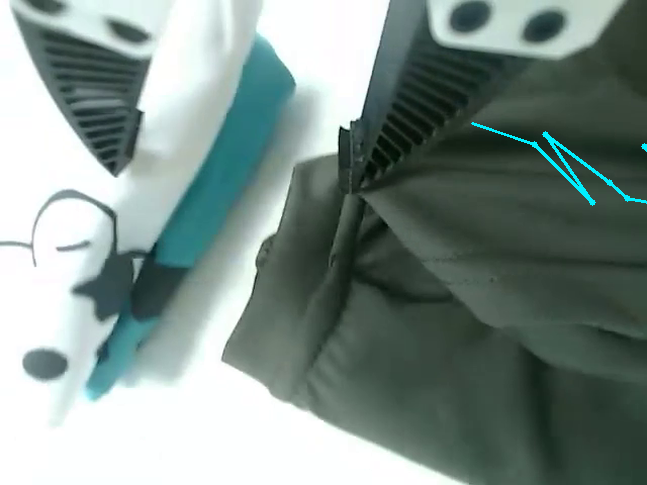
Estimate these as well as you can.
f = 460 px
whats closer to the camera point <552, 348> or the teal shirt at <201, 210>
point <552, 348>
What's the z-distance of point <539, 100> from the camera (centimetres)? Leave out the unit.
13.9
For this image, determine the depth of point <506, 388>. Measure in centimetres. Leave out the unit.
13.4
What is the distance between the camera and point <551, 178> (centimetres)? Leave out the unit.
13.5
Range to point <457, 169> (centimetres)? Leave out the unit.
13.9
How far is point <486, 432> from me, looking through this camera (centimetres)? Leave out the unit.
13.6
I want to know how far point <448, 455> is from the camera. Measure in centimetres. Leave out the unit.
13.7
